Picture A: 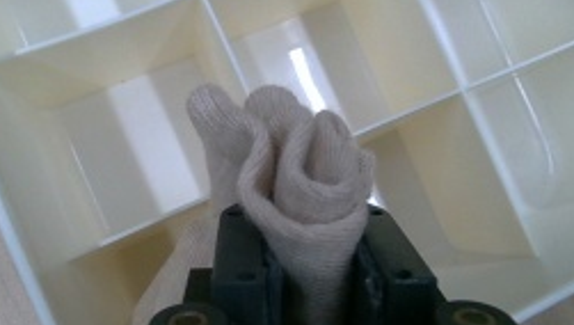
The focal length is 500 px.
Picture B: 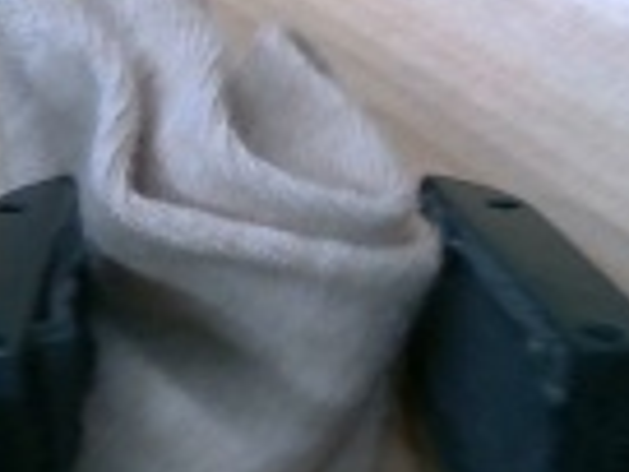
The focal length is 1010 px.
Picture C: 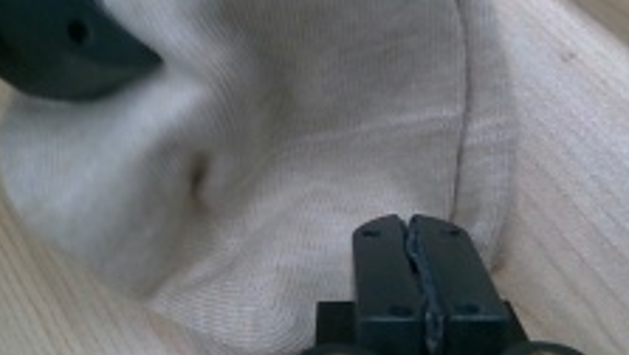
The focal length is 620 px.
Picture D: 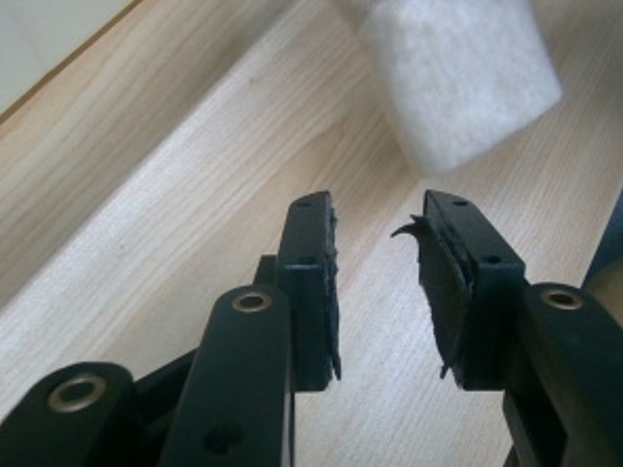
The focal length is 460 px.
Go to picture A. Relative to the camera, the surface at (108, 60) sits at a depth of 0.16 m.
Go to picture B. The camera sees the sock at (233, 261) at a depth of 0.08 m.
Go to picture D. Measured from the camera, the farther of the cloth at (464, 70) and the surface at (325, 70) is the surface at (325, 70).
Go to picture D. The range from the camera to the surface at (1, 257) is 0.15 m.
